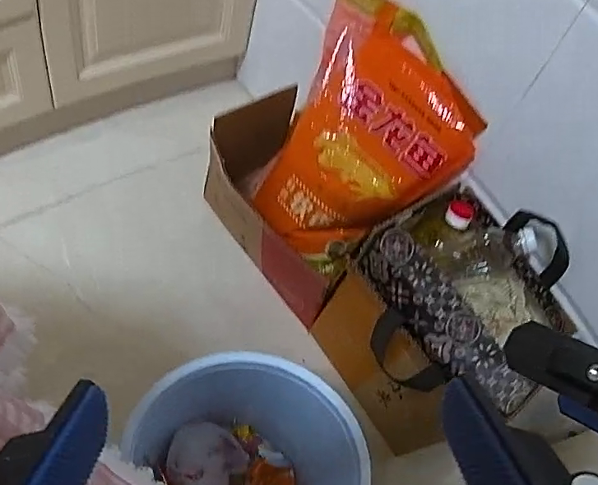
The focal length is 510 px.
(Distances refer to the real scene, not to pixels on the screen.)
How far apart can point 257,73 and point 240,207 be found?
0.390 metres

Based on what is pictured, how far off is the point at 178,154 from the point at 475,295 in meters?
0.616

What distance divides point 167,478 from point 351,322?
32.4cm

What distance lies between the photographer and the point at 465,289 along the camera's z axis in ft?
1.971

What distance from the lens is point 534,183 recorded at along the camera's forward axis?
22.68 inches

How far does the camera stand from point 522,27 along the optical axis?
0.497 m

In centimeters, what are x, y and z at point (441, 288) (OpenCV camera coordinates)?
(15.9, 5.1, 55.1)

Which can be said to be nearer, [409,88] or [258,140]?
[409,88]

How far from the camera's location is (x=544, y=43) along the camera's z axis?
483mm

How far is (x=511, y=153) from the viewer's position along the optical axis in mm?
588

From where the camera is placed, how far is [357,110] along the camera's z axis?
2.204 ft

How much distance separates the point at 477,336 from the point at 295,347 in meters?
0.346

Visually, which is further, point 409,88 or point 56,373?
point 56,373

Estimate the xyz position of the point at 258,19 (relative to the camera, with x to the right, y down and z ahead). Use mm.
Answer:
(-74, -434, 917)

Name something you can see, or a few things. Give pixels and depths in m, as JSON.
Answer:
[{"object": "cardboard box", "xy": [228, 182], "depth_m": 0.743}, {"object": "orange bag", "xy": [368, 145], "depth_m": 0.678}, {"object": "blue bin", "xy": [335, 425], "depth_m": 0.509}]

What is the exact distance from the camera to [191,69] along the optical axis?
0.967 meters

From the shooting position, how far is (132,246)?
829 millimetres
